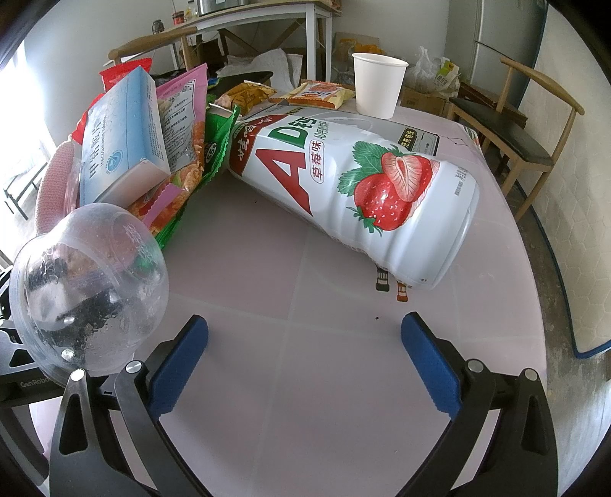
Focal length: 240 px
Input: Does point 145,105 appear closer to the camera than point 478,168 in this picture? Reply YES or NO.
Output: YES
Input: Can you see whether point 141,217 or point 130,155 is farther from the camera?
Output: point 141,217
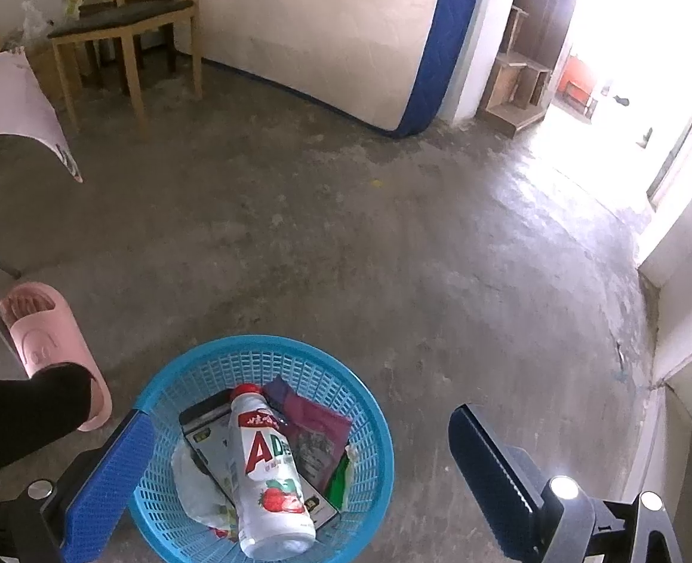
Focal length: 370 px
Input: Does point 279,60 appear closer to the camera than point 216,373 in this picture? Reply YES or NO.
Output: NO
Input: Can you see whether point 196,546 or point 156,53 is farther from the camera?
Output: point 156,53
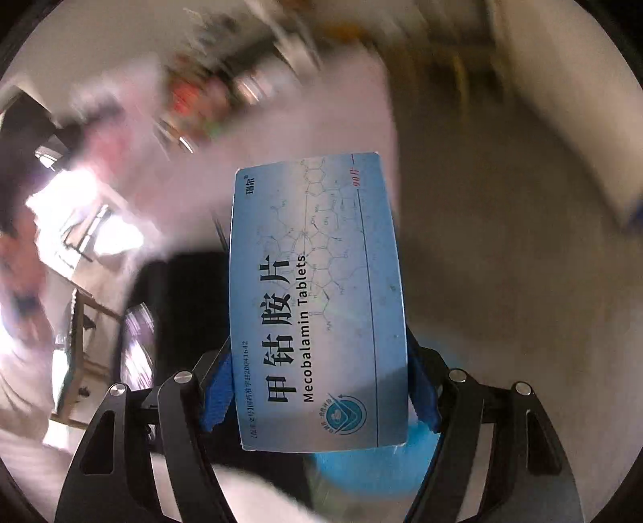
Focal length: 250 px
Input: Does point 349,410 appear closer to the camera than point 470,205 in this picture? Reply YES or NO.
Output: YES
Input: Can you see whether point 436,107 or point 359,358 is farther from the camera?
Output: point 436,107
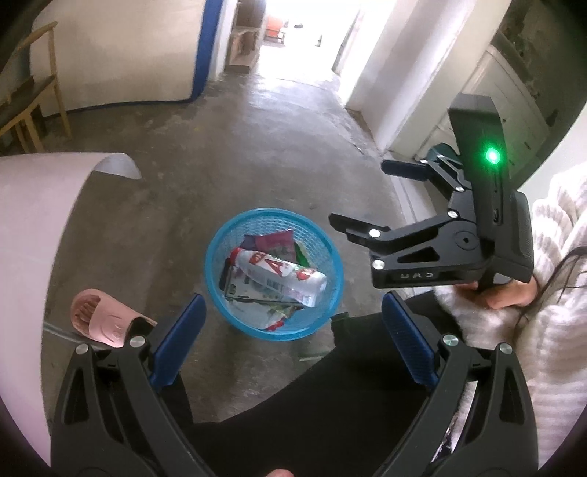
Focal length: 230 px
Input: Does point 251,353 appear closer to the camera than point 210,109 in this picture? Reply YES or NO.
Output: YES
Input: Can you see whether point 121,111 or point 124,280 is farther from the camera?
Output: point 121,111
